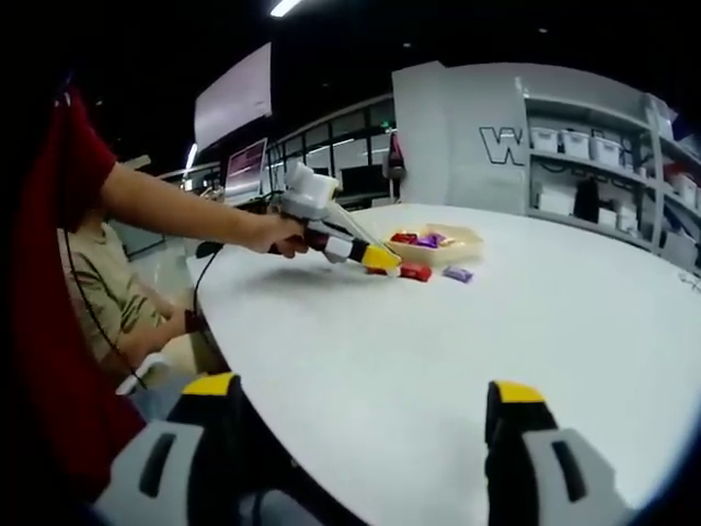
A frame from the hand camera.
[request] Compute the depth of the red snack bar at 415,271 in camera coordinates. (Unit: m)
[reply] 0.312 m
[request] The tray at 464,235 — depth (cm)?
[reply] 45.0 cm
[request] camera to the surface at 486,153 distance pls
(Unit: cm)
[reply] 203.3 cm
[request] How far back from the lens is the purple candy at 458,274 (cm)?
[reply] 29.8 cm
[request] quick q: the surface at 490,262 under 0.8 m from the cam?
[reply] yep
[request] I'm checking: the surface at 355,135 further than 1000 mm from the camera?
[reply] yep
